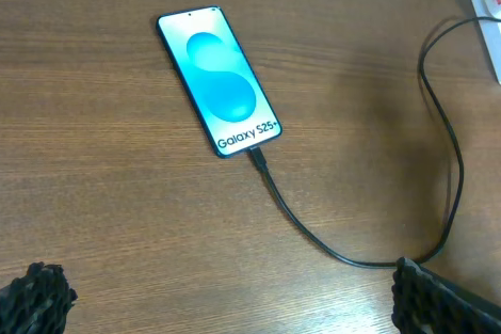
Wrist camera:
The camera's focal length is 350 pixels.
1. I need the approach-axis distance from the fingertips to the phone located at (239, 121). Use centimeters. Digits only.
24.6
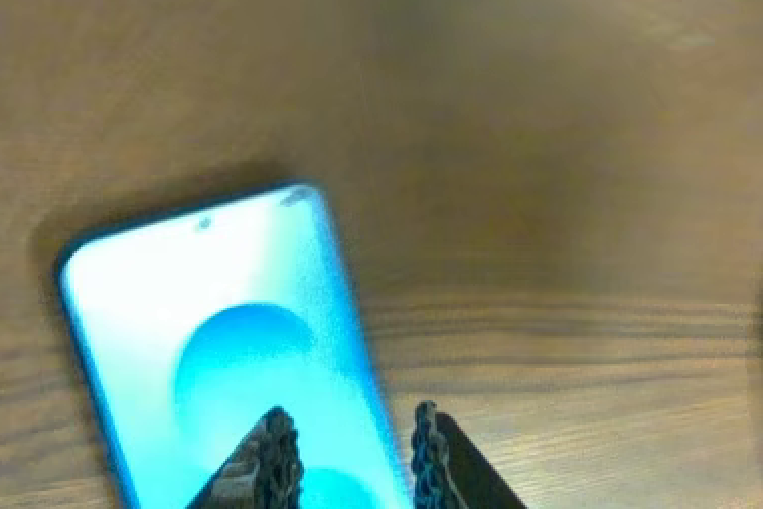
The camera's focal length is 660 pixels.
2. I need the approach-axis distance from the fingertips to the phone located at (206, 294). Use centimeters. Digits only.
6.8
